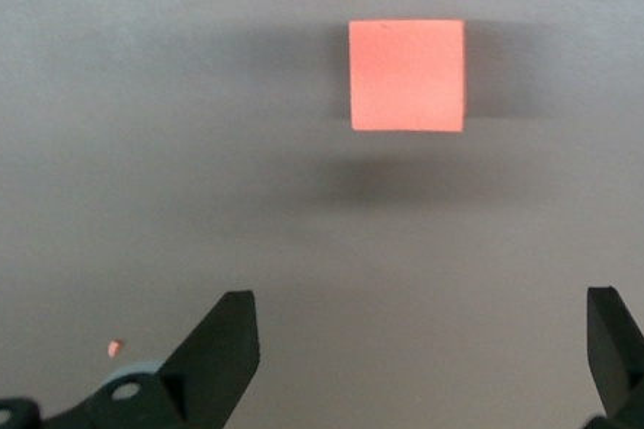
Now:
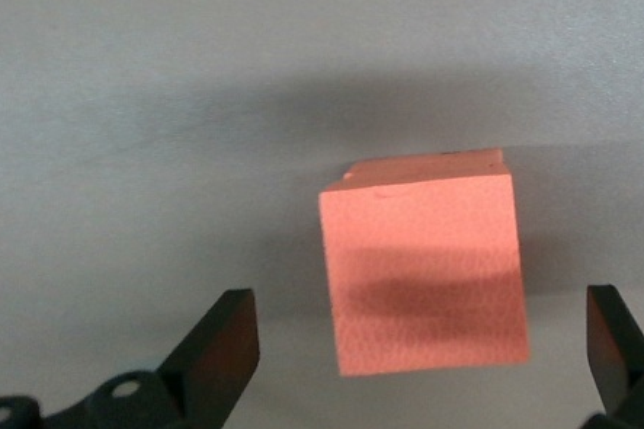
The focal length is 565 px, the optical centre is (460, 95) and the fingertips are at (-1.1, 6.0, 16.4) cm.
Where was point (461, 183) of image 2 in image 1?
[432, 24]
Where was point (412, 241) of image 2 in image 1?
[399, 55]
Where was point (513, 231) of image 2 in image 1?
[460, 60]
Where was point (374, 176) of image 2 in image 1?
[380, 19]
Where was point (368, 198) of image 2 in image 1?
[377, 26]
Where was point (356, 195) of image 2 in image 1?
[370, 24]
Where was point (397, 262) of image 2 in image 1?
[390, 66]
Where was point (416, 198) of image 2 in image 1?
[404, 30]
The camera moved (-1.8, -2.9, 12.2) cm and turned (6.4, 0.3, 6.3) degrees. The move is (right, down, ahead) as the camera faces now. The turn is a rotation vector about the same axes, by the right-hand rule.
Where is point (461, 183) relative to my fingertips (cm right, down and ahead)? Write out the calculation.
In image 1: (432, 24)
Lens distortion: small
Corrected for the turn = (432, 24) rotated by (-6.4, -0.3, -6.3) degrees = (425, 91)
Parallax in y = 91 − 183 = -92 px
Pixels from centre = 91 − 95 = -4 px
Depth = (focal length × move down − pixels from centre × move ahead) / parallax = (565 × (-2.9) − (-4) × 12.2) / (-92) = (-1638.5 − (-48.8)) / (-92) = -1589.7 / (-92) = 17.3 cm
Right of the camera = (x − centre x) × depth / focal length = (461 − 460) × 17.3 / 565 = 0.0 cm
Down from the camera = (y − centre y) × depth / focal length = (183 − 95) × 17.3 / 565 = 2.7 cm
Offset = (right, down, depth) − fingertips = (0.0, 2.7, 17.3) − (-1.1, 6.0, 16.4) = (1.1, -3.3, 0.9) cm
Is that point where the fingertips would close? no
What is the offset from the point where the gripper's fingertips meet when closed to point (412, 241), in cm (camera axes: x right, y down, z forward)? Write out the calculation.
In image 1: (399, 55)
Lens distortion: small
Corrected for the turn = (399, 55) rotated by (-6.4, -0.3, -6.3) degrees = (396, 125)
Parallax in y = 125 − 241 = -116 px
Pixels from centre = 125 − 95 = 30 px
Depth = (focal length × move down − pixels from centre × move ahead) / parallax = (565 × (-2.9) − 30 × 12.2) / (-116) = (-1638.5 − 366) / (-116) = -2004.5 / (-116) = 17.3 cm
Right of the camera = (x − centre x) × depth / focal length = (412 − 460) × 17.3 / 565 = -1.5 cm
Down from the camera = (y − centre y) × depth / focal length = (241 − 95) × 17.3 / 565 = 4.5 cm
Offset = (right, down, depth) − fingertips = (-1.5, 4.5, 17.3) − (-1.1, 6.0, 16.4) = (-0.4, -1.5, 0.9) cm
Is that point where the fingertips would close? maybe
